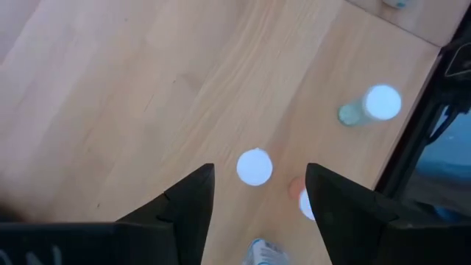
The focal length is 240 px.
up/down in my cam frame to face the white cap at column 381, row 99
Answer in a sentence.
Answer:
In the camera picture, the jaws need to travel toward the white cap at column 381, row 99 by going up.
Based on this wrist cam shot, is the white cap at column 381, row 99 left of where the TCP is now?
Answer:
no
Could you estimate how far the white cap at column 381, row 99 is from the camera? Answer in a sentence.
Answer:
The white cap at column 381, row 99 lies at roughly 17.9 cm from the camera.
